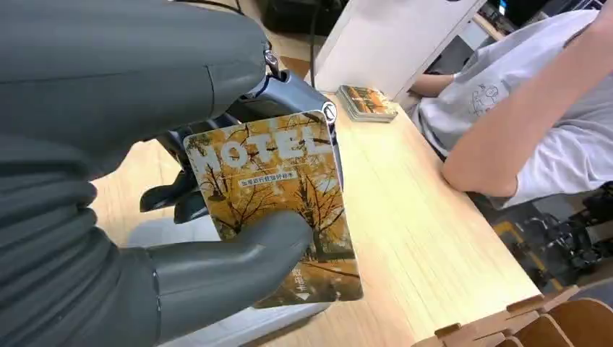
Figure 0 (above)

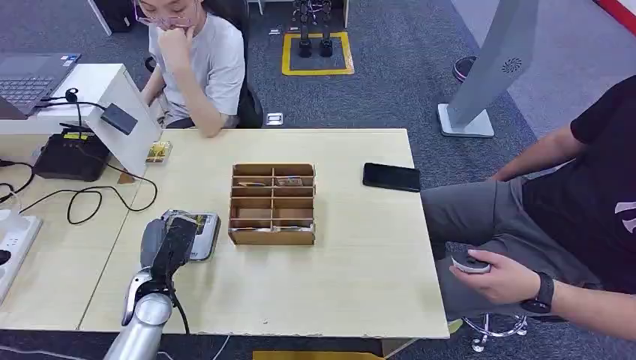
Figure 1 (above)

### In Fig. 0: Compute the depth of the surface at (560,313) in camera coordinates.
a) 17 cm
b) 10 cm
a

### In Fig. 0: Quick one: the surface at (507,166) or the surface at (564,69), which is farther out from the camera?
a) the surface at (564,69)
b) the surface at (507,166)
b

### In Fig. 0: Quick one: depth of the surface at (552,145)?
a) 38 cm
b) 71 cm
a

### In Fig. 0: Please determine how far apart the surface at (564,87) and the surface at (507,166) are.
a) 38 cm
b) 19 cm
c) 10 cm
c

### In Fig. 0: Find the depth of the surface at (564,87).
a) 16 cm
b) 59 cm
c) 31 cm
c

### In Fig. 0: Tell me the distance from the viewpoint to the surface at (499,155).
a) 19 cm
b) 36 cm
b

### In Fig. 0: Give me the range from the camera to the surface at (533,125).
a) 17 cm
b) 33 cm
b

